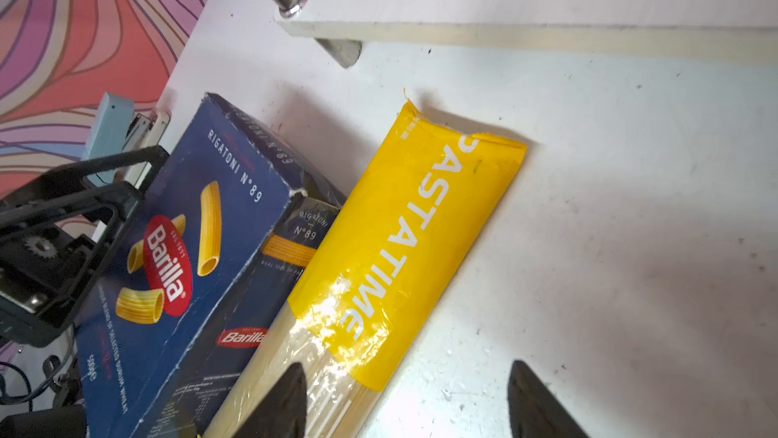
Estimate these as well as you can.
To line up with the gripper, the dark blue rigatoni box @ (180,308) should be shifted sideways, as seen in the image, to the right.
Increasing the gripper's distance from the overhanging yellow-ended spaghetti bag @ (427,192) requires a lateral move to the left.
